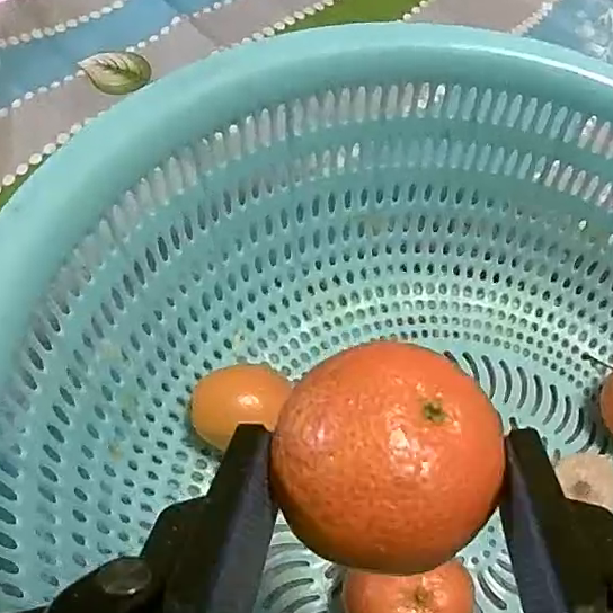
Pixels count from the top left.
Is the large orange near (388, 447) too wide relative to a 6.1cm gripper opening? no
If the robot picked up the large orange near (388, 447), which horizontal direction would it need to carry it to reach the round blue perforated basket near (500, 204)? right
depth check: moving the round blue perforated basket near (500, 204) to the large orange near (388, 447), does it go closer to the camera or farther from it? closer
Judging by the image, which way, down or up, should the round blue perforated basket near (500, 204) go to reach the large orange near (388, 447)? down
